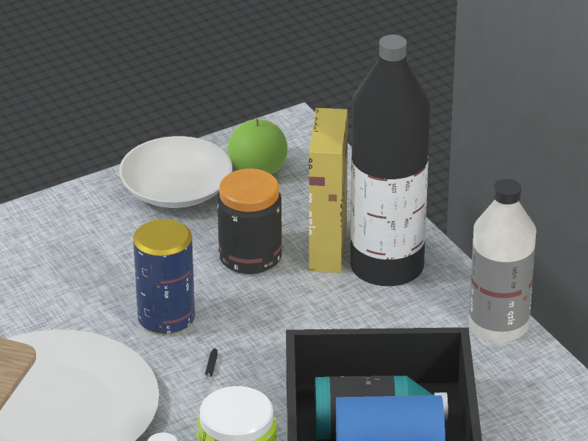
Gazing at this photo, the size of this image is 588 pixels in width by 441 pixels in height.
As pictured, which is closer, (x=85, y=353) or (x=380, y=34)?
(x=85, y=353)

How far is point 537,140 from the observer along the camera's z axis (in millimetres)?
2984

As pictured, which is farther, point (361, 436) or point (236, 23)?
point (236, 23)

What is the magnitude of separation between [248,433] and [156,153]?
630mm

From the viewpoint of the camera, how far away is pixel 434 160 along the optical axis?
4138mm

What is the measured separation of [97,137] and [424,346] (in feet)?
5.875

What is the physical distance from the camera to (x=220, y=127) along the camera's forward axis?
4225 millimetres

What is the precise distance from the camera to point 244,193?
2.648 m

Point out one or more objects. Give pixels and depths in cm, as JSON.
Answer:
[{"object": "can", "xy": [164, 276], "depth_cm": 255.8}, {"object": "bottle", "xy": [502, 267], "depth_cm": 253.6}]

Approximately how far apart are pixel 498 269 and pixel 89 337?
468 millimetres

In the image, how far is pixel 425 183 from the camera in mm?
2625

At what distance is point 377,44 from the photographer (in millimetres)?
4449

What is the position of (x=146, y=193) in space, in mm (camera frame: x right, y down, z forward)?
(-182, -33, 2822)

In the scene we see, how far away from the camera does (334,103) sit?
4.287m

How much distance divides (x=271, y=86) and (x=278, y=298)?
170.4 centimetres

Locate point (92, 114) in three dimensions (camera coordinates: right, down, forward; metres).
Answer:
(-0.376, -0.198, 4.261)

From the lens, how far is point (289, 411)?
2.396 meters

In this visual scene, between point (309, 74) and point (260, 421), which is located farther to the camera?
point (309, 74)
